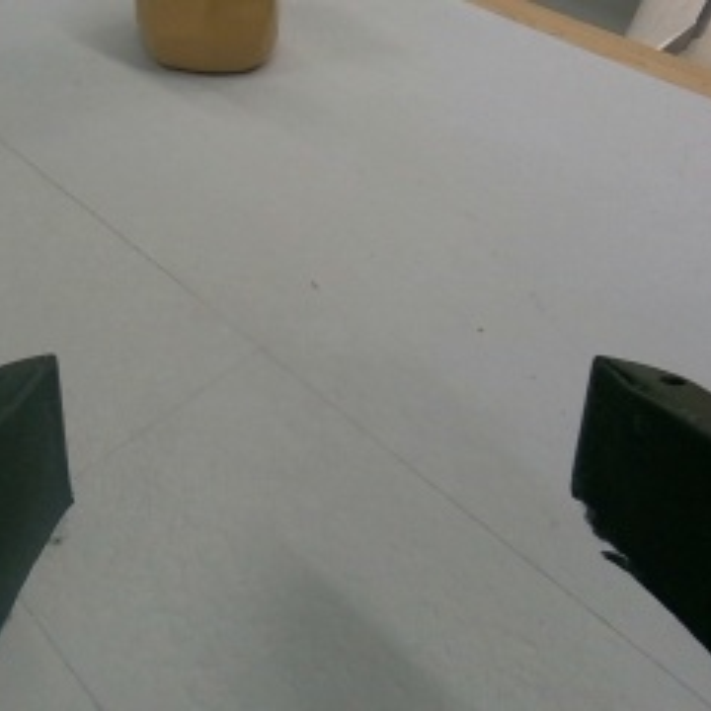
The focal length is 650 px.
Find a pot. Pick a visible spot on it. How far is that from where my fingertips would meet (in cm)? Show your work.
Where the fingertips would meet: pixel (313, 392), depth ≈ 11.2 cm
Pot: pixel (208, 39), depth ≈ 29.6 cm
Forward = object depth - fingertip depth = 29.6 - 11.2 = 18.4 cm
Right of the fingertips ≈ -3.4 cm
Down from the fingertips ≈ -15.2 cm
Straight-line distance = √(forward² + right² + down²) = √(18.4² + (-3.4)² + (-15.2)²) = 24.1 cm
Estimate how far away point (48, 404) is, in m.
0.091
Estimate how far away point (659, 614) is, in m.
0.151
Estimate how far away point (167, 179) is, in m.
0.252
